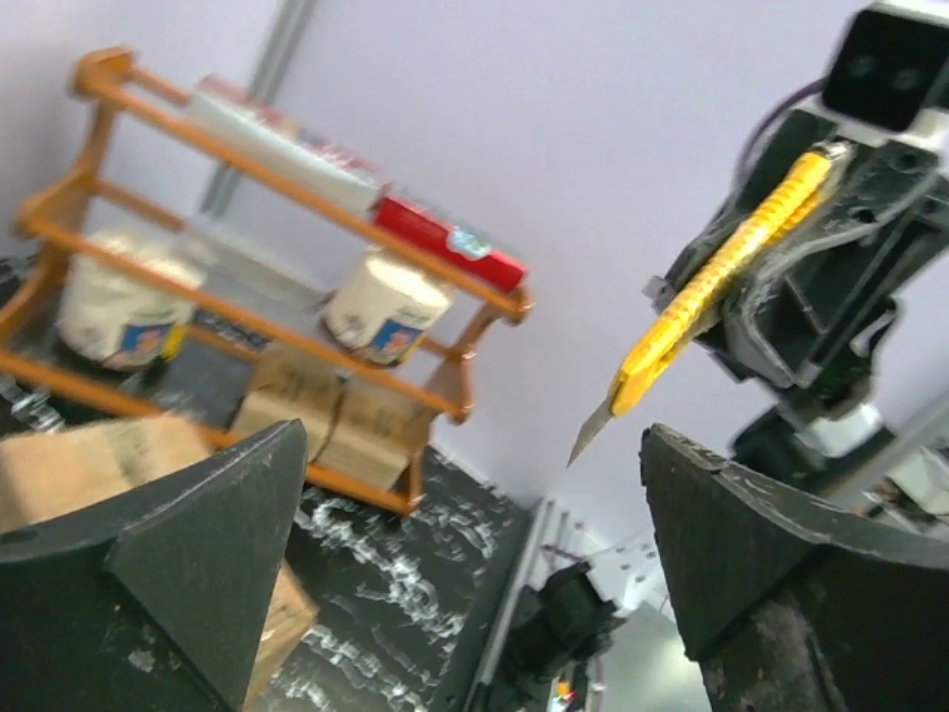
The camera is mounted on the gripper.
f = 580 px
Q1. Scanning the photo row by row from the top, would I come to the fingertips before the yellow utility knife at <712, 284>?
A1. no

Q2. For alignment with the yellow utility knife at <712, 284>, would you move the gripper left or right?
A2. right

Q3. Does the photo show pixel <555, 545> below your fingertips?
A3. yes

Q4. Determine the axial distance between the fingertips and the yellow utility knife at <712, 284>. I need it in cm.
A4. 4.6

